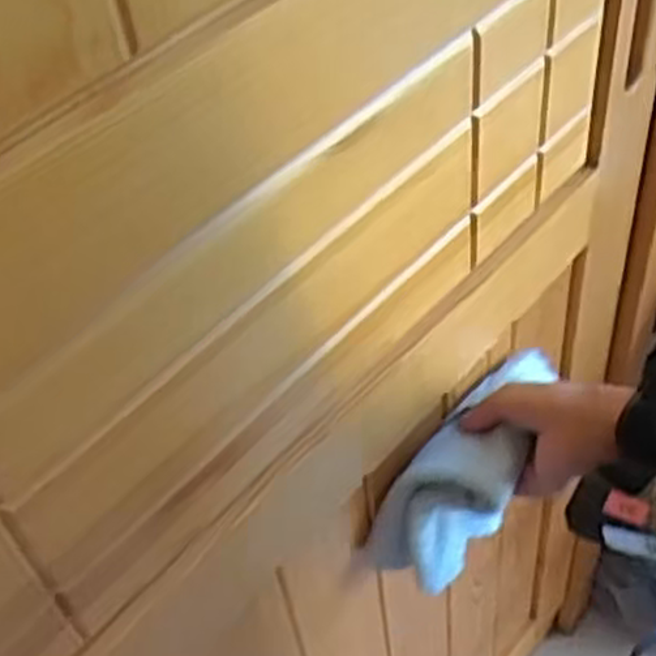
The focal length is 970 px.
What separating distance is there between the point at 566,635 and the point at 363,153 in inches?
44.36

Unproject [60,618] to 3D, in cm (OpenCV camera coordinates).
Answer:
(-12.3, 13.3, 45.8)

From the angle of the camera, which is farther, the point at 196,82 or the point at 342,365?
the point at 342,365

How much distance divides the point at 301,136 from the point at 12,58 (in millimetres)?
148

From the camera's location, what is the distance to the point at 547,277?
71.1 cm

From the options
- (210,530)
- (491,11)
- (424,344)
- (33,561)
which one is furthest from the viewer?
(424,344)

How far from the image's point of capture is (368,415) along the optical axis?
0.599 meters

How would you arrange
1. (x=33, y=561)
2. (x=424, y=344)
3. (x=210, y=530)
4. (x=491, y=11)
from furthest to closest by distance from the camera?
(x=424, y=344) > (x=210, y=530) > (x=491, y=11) > (x=33, y=561)

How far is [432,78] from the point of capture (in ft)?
1.535

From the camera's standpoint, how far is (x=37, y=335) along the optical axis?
0.355 metres

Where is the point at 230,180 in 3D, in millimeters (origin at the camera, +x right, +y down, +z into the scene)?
(-39, -60, 386)

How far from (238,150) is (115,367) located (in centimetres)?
10.1

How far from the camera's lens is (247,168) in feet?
1.283

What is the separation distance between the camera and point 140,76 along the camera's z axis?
327 mm

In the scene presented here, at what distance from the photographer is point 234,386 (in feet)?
1.547

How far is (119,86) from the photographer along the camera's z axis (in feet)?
1.059

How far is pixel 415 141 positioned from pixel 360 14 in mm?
106

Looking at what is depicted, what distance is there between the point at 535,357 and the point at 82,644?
383mm

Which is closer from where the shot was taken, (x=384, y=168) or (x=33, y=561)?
(x=33, y=561)

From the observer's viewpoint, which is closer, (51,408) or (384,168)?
(51,408)

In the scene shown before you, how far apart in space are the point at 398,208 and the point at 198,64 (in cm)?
19.3

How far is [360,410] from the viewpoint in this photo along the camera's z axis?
587 mm

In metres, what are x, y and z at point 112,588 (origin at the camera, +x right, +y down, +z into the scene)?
(-0.104, 0.125, 0.482)
